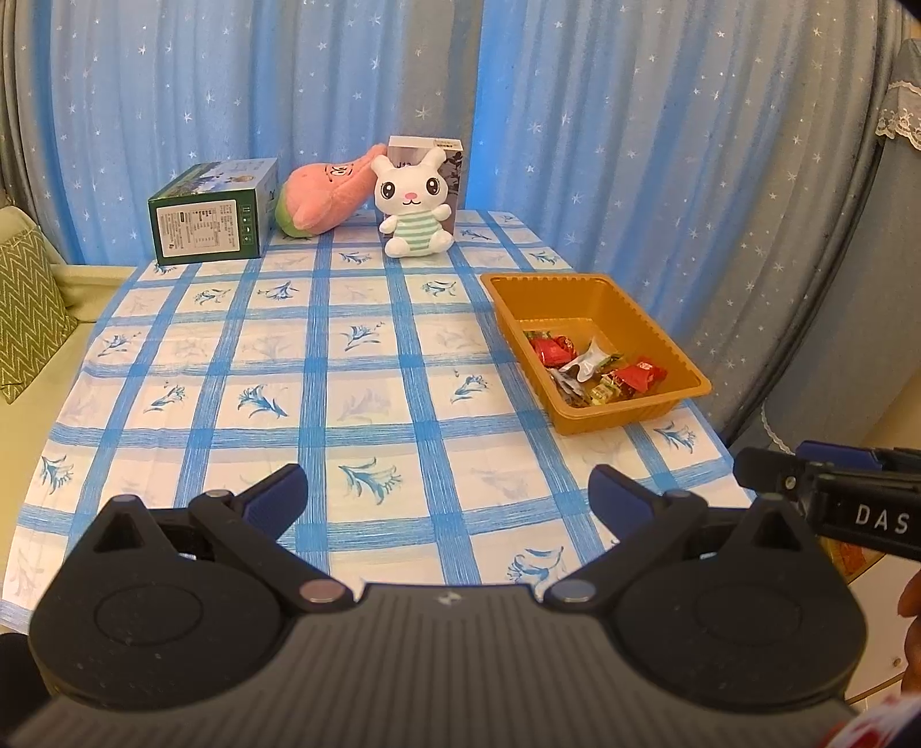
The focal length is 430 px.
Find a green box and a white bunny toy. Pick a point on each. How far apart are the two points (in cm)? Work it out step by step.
Green box: pixel (216, 211), depth: about 59.9 cm
White bunny toy: pixel (410, 195), depth: about 65.4 cm
Difference in the image plane: about 32.0 cm
Depth difference = 65.4 - 59.9 = 5.5 cm
Total distance = sqrt(difference in the image plane^2 + depth difference^2) = sqrt(32.0^2 + 5.5^2) = 32.5 cm
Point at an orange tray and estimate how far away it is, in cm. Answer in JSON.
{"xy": [580, 307], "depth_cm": 62.1}
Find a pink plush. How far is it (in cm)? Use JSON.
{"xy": [321, 195], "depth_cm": 69.0}
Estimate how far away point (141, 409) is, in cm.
39.0
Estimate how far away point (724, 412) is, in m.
1.274
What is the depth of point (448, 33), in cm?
67.5
